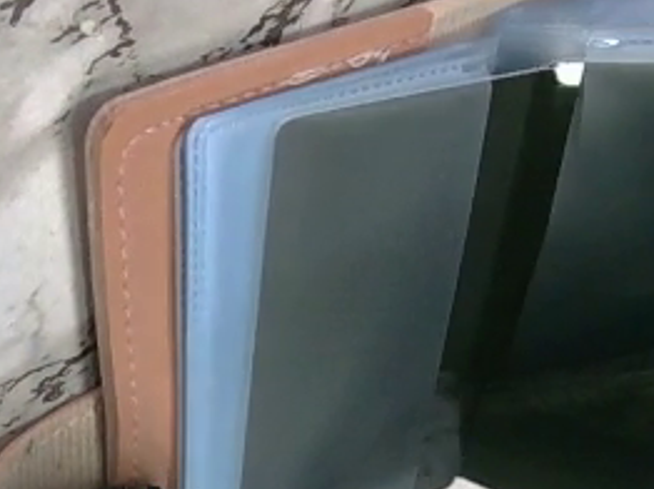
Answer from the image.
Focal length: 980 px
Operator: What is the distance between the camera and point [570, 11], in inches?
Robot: 6.5
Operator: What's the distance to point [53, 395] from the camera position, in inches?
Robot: 5.1
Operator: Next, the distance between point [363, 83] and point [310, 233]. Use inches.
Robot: 0.8
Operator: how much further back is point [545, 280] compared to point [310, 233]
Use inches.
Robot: 1.4
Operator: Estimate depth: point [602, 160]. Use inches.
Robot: 6.7
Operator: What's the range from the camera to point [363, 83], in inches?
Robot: 5.5
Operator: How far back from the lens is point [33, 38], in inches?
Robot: 4.2
